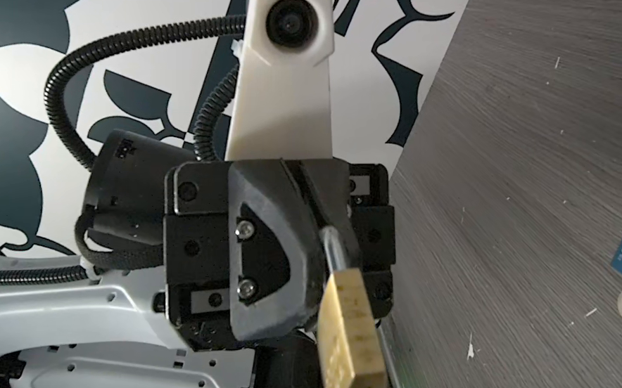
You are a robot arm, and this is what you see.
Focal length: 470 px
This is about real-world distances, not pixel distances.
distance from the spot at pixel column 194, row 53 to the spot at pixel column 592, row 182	53.4 cm
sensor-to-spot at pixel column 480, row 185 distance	45.7 cm
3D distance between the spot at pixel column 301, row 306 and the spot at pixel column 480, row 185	36.0 cm
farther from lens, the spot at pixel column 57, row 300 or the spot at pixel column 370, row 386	the spot at pixel column 57, row 300
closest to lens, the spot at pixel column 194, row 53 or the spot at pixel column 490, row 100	the spot at pixel column 490, row 100
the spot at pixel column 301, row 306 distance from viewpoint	14.2 cm
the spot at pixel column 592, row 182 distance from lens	31.8 cm
